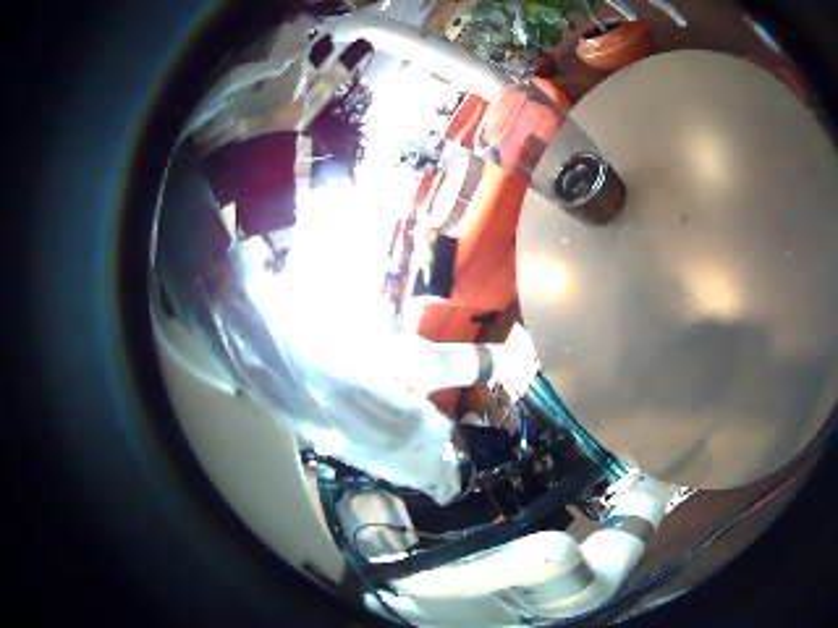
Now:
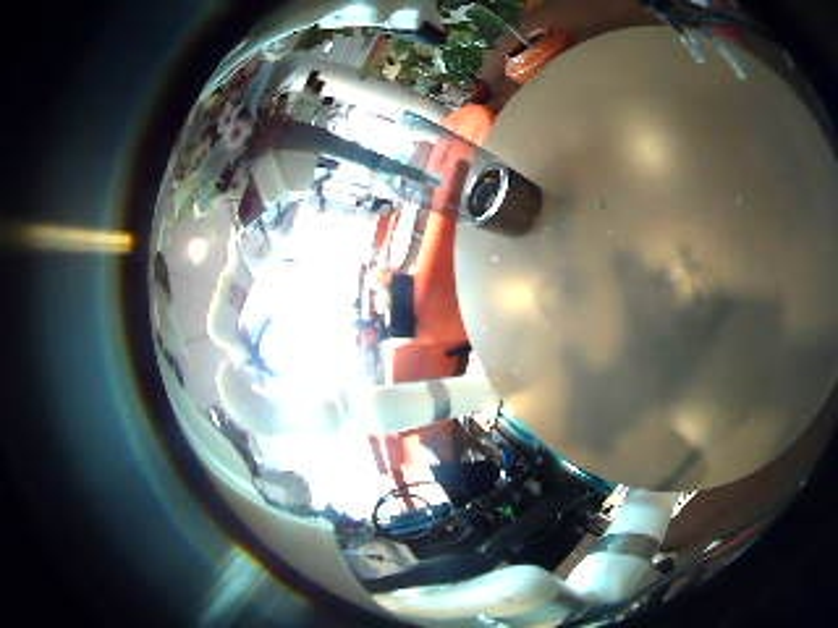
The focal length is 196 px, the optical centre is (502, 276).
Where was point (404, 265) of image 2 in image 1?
[444, 226]
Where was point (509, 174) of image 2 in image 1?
[606, 167]
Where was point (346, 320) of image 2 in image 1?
[376, 270]
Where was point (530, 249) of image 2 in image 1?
[603, 241]
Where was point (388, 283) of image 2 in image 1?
[432, 242]
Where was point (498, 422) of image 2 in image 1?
[528, 395]
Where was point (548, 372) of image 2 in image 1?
[600, 359]
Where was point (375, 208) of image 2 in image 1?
[419, 165]
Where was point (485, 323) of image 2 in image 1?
[545, 300]
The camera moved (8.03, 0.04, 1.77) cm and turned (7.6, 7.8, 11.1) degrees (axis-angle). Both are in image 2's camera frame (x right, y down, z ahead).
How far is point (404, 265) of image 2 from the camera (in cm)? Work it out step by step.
Match in image 1: (444, 226)
Lens distortion: small
With the camera's turn undone = (444, 226) rotated by (-7.6, -7.8, -11.1) degrees = (409, 266)
Disparity in x = 409 - 404 = 5 px, too small to triangulate
Depth by eye ≈ 198.6 cm
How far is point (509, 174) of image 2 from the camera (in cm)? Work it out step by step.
Match in image 1: (606, 167)
Lens distortion: too large to triangulate
Depth by eye ≈ 27.6 cm
